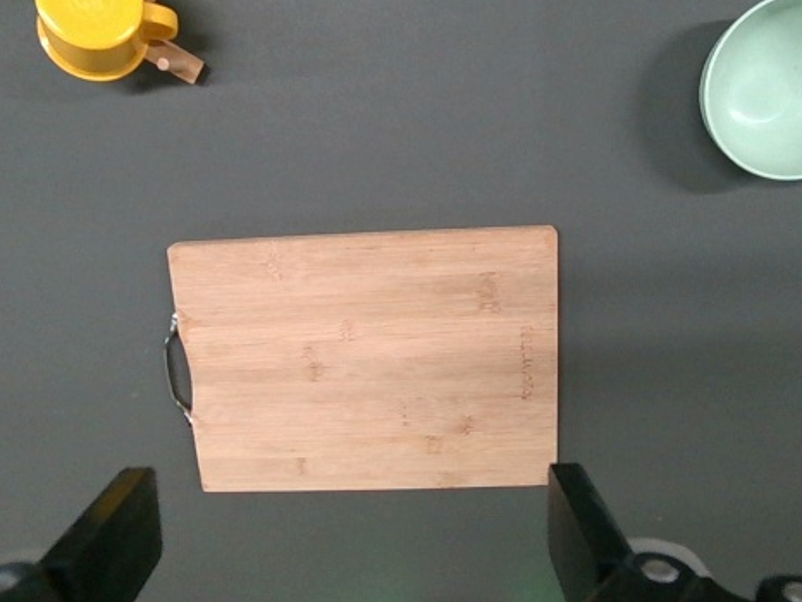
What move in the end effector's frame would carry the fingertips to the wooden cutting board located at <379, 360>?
0.7 cm left, 6.6 cm down, 42.2 cm forward

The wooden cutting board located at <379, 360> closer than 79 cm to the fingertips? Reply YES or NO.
YES

